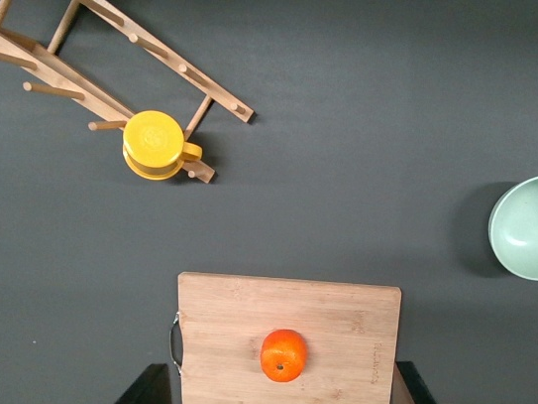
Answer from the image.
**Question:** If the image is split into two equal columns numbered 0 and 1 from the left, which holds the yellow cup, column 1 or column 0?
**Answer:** Column 0

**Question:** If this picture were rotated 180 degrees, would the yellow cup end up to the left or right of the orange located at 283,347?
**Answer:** Right

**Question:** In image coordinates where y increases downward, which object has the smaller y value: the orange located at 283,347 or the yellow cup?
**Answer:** The yellow cup

